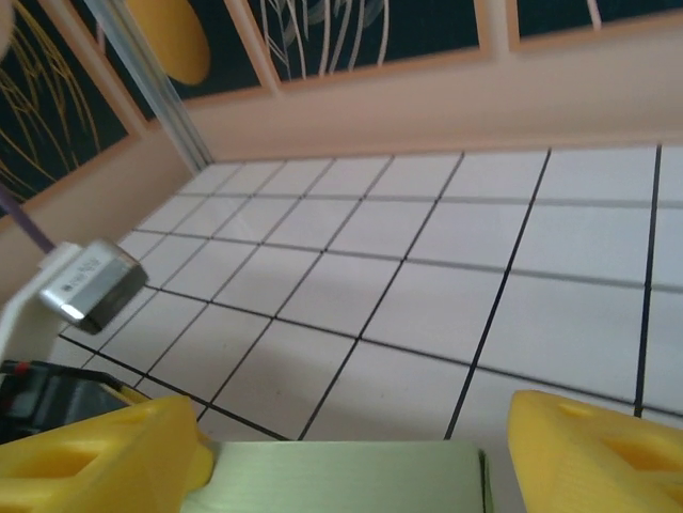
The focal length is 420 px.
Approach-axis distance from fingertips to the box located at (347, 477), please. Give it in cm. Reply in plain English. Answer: The box located at (347, 477): 4.7 cm.
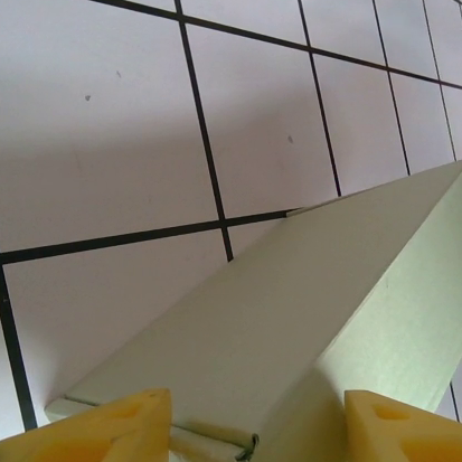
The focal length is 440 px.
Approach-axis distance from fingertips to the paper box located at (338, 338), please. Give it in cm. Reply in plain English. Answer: The paper box located at (338, 338): 0.8 cm.
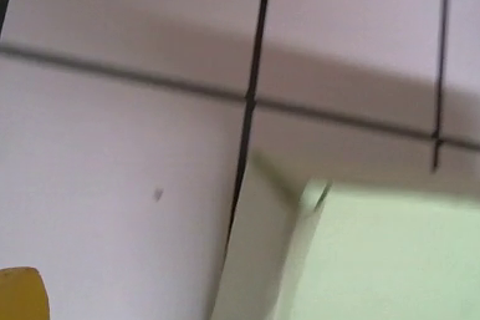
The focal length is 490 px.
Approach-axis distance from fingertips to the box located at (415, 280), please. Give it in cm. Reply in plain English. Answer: The box located at (415, 280): 10.2 cm.
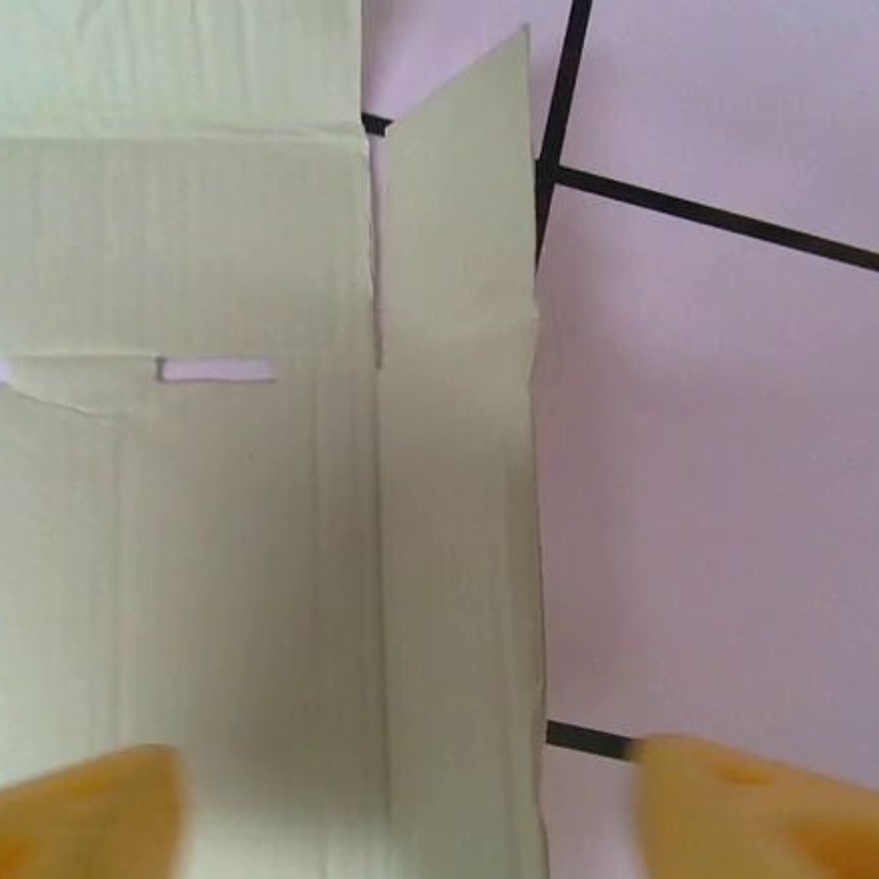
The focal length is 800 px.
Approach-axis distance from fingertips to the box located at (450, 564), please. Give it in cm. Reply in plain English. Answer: The box located at (450, 564): 4.8 cm.
